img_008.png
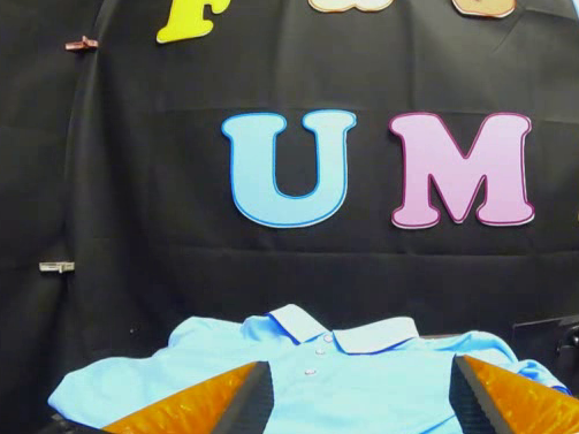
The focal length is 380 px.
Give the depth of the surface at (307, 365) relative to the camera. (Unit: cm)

34.2 centimeters

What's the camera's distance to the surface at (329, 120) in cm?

88.2 centimeters

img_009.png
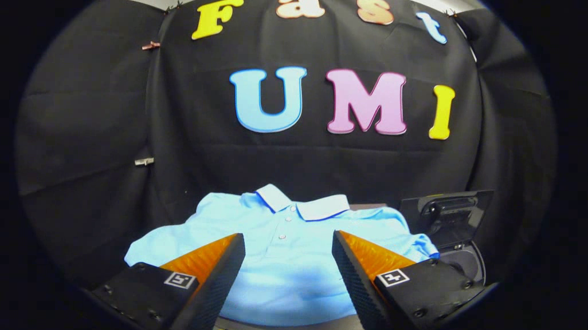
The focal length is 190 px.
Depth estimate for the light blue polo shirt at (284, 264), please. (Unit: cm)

19.7 centimeters

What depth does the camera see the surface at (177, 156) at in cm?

81.9 centimeters

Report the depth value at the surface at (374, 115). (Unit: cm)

74.2 centimeters

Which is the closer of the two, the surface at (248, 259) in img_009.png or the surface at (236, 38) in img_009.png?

The surface at (248, 259) in img_009.png

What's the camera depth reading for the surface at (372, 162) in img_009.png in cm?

80.5 centimeters

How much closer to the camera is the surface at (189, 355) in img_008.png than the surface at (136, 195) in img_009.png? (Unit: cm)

31.7 centimeters

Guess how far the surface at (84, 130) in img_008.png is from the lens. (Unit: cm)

95.8 centimeters

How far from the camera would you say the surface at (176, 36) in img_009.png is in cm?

61.2 centimeters

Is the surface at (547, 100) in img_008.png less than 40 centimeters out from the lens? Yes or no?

No

